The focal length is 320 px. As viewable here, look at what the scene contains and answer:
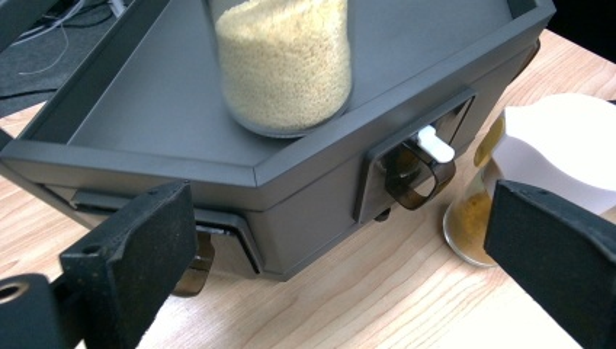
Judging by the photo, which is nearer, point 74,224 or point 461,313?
point 461,313

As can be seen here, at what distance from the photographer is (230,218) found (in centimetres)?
12.7

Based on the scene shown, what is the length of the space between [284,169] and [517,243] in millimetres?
74

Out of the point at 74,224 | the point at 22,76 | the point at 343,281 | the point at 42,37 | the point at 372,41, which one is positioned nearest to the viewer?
the point at 372,41

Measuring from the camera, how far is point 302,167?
0.121 m

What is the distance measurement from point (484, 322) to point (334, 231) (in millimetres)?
124

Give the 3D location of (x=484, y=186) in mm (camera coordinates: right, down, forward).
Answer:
(107, 7, 191)

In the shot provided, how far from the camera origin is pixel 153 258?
0.067m

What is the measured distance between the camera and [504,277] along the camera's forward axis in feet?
0.760

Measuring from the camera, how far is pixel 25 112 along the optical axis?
352mm

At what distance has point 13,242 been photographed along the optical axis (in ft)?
0.811

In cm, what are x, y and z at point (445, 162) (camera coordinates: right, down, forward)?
(6.9, -0.6, 15.9)

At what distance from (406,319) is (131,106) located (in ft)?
0.742

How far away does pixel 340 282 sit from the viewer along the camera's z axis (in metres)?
0.229

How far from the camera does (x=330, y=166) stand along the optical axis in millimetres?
134

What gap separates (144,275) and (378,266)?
19.7 centimetres

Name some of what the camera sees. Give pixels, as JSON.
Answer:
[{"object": "grain jar", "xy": [285, 61]}]

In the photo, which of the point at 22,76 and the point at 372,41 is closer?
the point at 372,41
